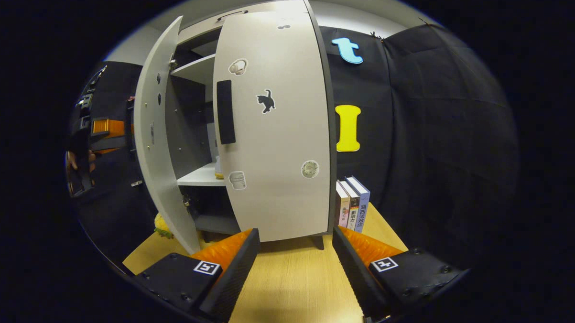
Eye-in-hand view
**What's the distance from my viewpoint to the spot at pixel (285, 81)? Reply in plain English.**
0.298 metres from the camera.

**How much distance separates the camera from the spot at pixel (260, 53)? Reply in plain English.**
It's about 0.269 metres away.

**Which is closer: the spot at pixel (181, 109), the spot at pixel (321, 79)? Reply in plain English.**
I'd say the spot at pixel (321, 79).

**What's the distance between the spot at pixel (364, 196) and the spot at pixel (288, 263)? Reply in plain English.**
approx 0.370 metres

**Depth reading at the spot at pixel (271, 174)? Reply in plain English.**
The camera is 0.350 metres from the spot at pixel (271, 174).

**Is the spot at pixel (288, 263) less than 0.9 metres away from where the picture was taken? Reply YES or NO.**
YES

